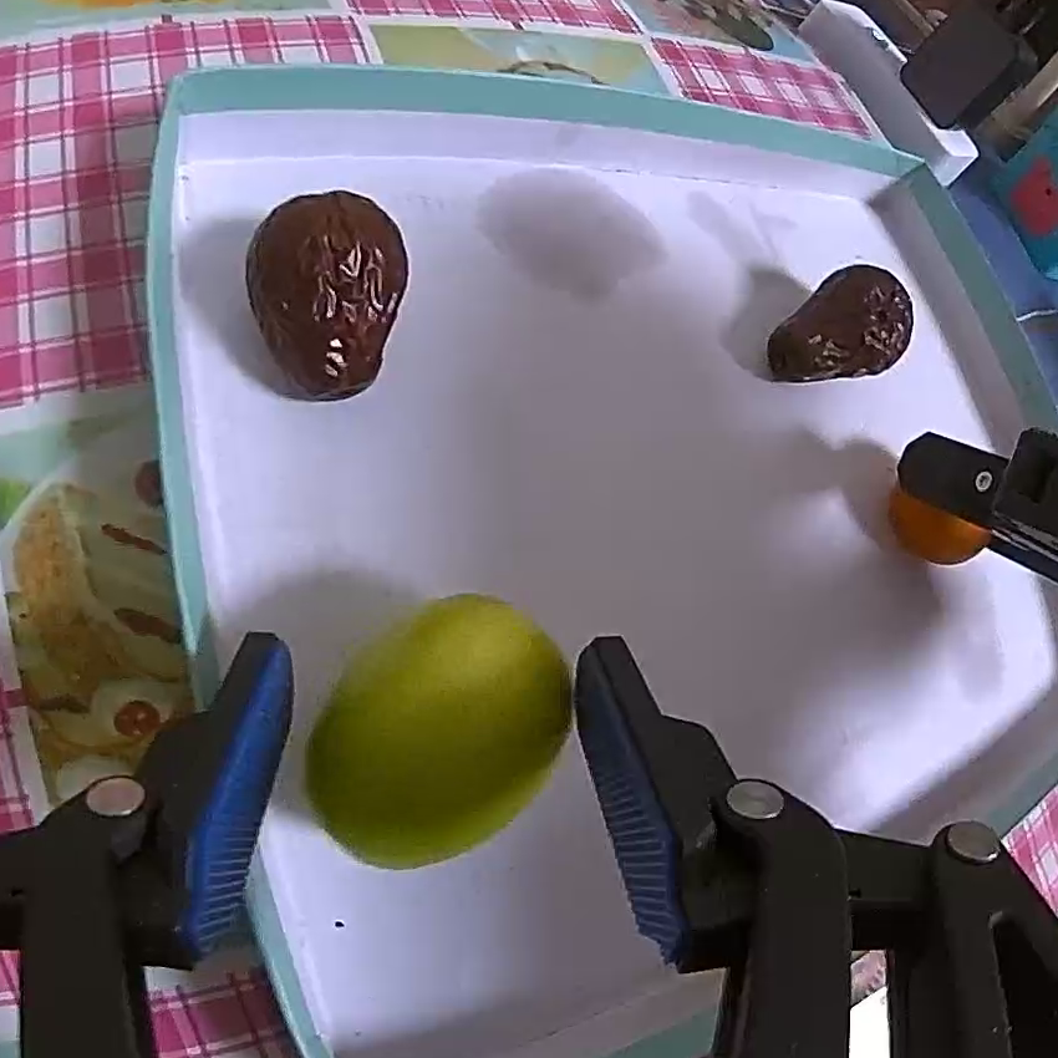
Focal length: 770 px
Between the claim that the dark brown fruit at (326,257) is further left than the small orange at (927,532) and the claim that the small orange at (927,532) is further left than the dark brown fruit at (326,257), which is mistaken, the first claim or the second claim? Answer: The second claim.
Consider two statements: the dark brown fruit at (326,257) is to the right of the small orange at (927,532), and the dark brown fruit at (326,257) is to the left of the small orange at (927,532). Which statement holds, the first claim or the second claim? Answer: The second claim.
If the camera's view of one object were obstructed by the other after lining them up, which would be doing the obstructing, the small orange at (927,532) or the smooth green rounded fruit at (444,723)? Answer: The smooth green rounded fruit.
